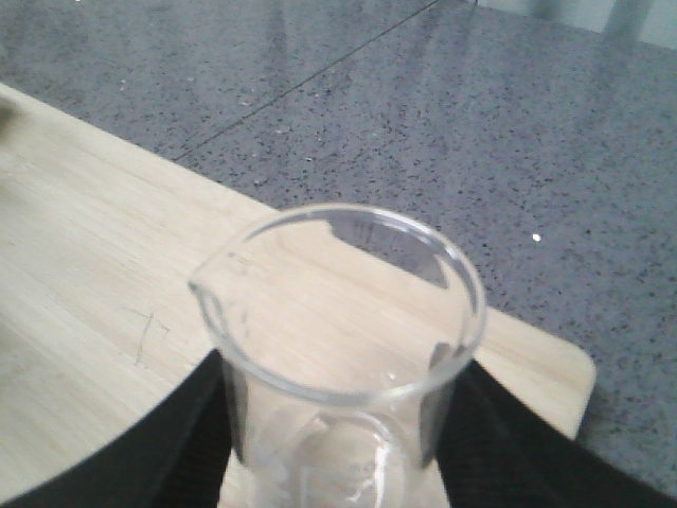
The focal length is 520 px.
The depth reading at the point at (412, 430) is 135mm.
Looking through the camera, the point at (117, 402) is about 151mm away.
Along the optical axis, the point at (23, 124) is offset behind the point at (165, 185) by 36mm.
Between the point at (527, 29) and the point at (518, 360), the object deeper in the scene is the point at (527, 29).
